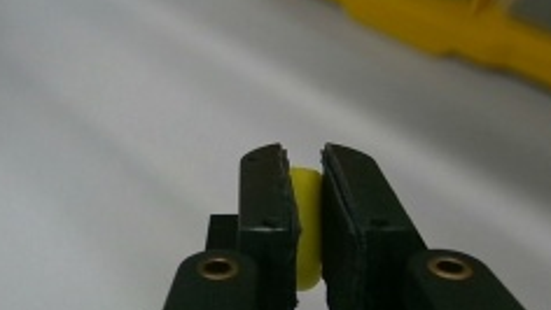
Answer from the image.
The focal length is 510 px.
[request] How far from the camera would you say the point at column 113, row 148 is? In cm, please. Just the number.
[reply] 22.7
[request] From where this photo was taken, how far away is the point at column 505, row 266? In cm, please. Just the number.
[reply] 17.9
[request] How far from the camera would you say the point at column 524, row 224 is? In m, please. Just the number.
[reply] 0.188
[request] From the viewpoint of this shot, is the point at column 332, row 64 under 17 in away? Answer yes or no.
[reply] yes
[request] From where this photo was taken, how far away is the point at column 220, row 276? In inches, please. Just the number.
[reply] 2.7
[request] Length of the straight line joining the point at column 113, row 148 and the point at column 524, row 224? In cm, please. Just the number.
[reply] 17.1
